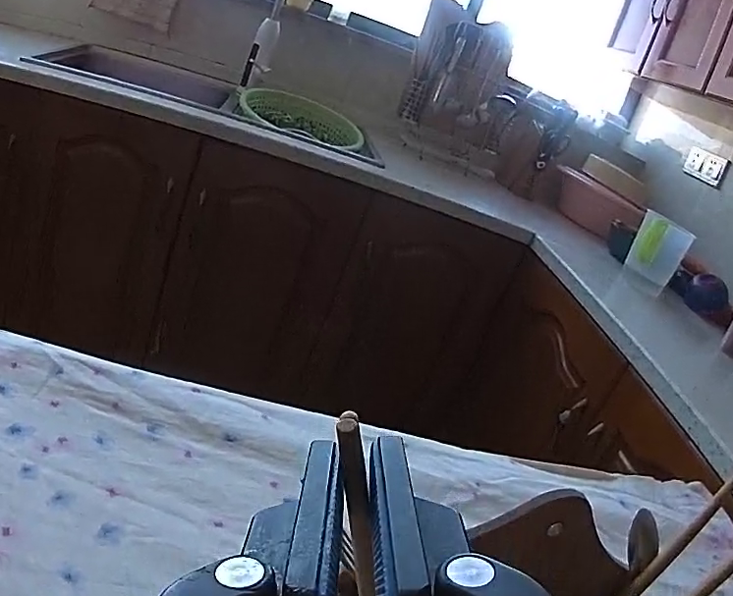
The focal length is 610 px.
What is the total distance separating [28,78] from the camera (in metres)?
0.996

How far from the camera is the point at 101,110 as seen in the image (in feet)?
3.447

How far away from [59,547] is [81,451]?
0.083 meters

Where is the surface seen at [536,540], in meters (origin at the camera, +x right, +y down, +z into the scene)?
(0.062, 0.088, 0.202)

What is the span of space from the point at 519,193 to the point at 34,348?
143.2 cm

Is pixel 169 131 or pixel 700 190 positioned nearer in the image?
pixel 169 131

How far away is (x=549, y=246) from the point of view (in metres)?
1.194

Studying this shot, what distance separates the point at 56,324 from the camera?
1.246m

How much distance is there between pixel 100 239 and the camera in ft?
3.843

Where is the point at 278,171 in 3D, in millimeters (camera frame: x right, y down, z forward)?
(-170, -247, 1155)

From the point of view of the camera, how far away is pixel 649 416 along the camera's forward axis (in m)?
0.787

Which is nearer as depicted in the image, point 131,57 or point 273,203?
point 273,203

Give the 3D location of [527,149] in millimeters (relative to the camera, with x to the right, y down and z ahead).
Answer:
(439, -404, 1582)

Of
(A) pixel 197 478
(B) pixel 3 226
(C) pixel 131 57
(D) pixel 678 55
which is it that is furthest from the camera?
(C) pixel 131 57

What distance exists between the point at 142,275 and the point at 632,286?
1036mm

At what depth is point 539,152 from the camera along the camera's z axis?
62.30 inches

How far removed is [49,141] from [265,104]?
49.4cm

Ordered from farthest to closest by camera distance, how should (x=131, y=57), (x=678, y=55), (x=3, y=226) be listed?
1. (x=131, y=57)
2. (x=678, y=55)
3. (x=3, y=226)

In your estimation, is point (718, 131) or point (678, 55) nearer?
point (678, 55)

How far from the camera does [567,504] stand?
202 millimetres

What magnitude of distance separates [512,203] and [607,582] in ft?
4.419

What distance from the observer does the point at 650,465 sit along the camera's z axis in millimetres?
755

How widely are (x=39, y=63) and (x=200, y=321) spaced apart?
26.21 inches
